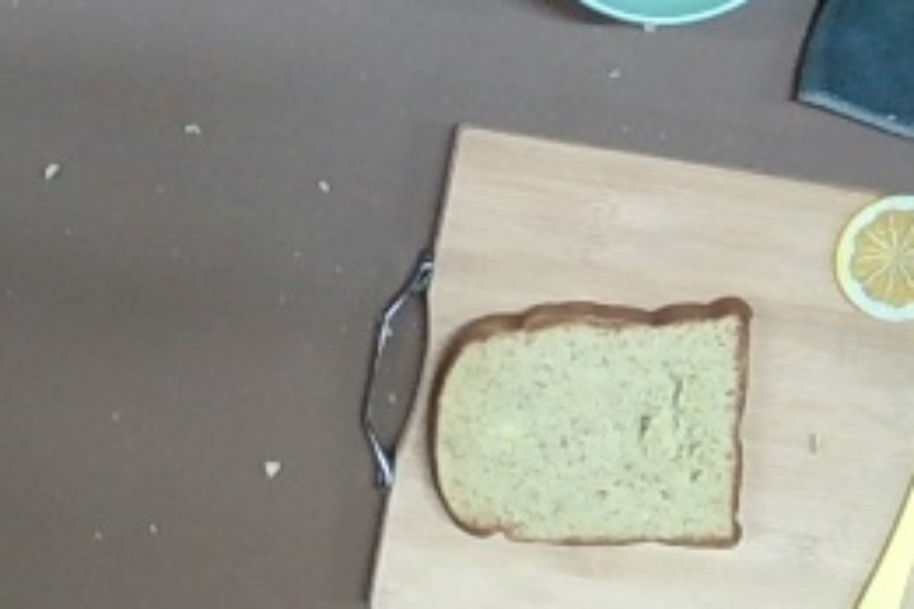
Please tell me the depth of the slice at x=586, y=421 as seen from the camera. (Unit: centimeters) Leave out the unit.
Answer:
60.7
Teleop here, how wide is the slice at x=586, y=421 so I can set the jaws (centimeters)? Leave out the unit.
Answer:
14.0
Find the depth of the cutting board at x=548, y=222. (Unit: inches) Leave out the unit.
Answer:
23.7
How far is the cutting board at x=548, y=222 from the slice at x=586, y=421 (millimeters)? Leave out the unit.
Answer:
91
